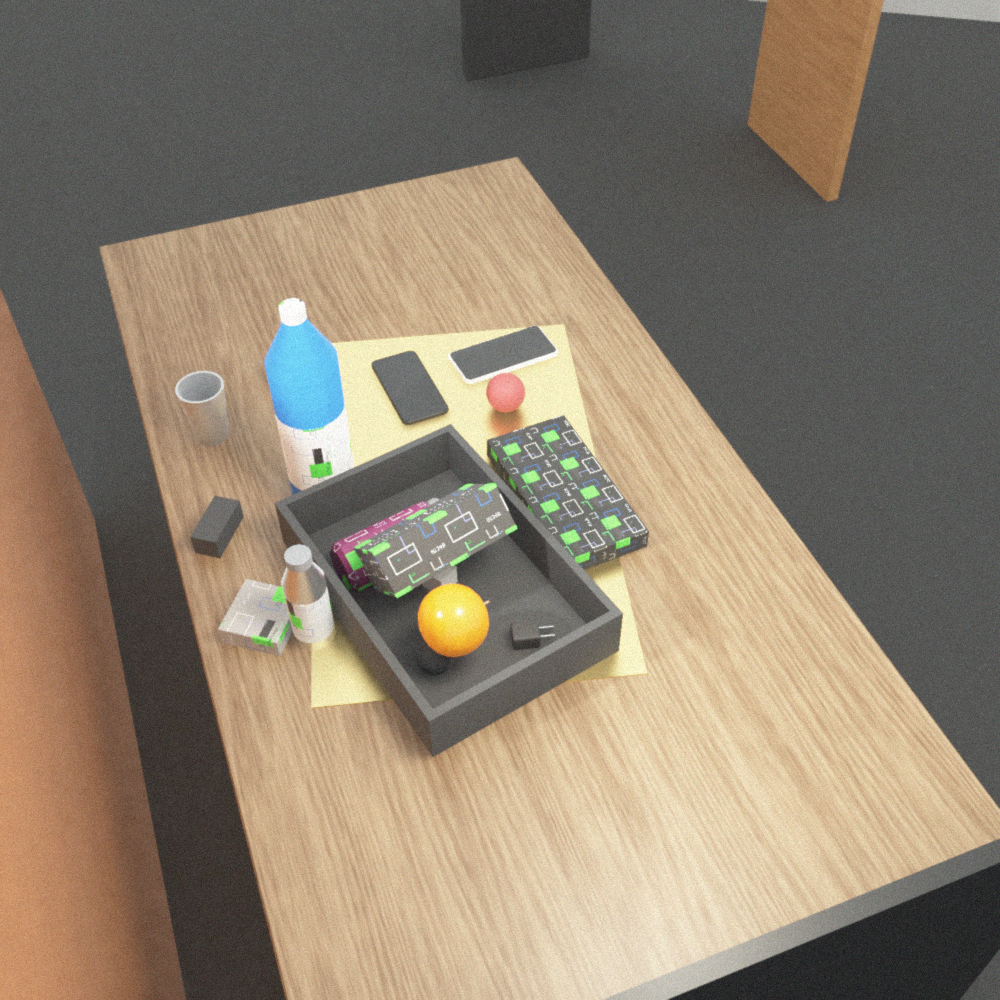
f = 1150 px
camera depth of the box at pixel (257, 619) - 1.39 m.
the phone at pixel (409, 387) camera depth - 1.69 m.
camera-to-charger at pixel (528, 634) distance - 1.37 m.
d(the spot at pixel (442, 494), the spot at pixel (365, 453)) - 0.14 m.
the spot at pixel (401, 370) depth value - 1.72 m.
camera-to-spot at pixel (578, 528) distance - 1.47 m.
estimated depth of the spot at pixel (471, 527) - 1.35 m.
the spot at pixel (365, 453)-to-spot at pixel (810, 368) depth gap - 1.08 m.
